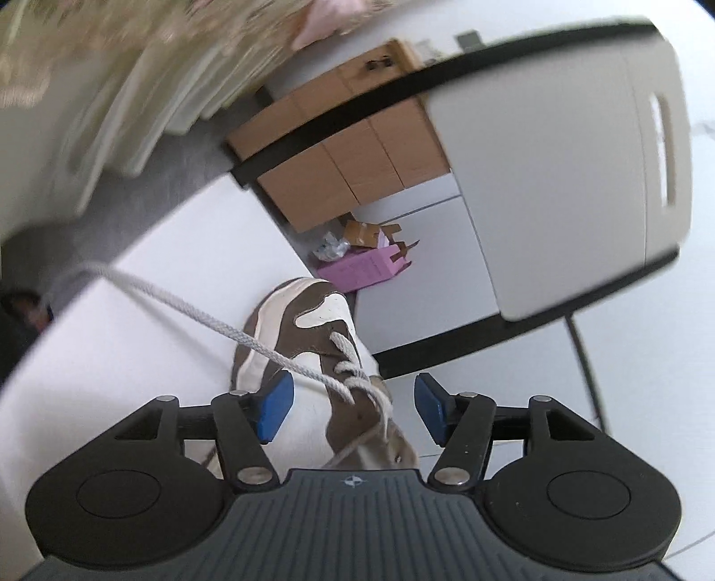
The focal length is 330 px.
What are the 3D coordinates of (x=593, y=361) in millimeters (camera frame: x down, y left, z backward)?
(147, -570, -630)

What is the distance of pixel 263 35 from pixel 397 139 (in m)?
0.49

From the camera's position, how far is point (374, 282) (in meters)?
1.21

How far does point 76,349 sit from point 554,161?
0.40 m

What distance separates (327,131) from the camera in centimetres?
26.3

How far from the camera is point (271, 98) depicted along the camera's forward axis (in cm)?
111.8

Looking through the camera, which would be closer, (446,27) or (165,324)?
(165,324)

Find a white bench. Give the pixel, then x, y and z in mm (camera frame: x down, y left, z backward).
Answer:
(148, 340), at (24, 119, -169)

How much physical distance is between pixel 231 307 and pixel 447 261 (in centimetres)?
99.2

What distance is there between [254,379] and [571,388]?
71.1 centimetres

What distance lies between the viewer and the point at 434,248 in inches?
47.73

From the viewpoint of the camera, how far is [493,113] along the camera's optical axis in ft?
0.82

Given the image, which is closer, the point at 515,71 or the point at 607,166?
the point at 515,71

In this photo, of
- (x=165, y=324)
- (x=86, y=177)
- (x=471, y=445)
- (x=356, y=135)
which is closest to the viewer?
(x=471, y=445)

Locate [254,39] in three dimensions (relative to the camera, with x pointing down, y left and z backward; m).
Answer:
(-0.414, 0.156, -0.397)

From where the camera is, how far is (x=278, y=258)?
1.049ft

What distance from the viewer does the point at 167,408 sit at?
0.08 m

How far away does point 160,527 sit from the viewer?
40 millimetres
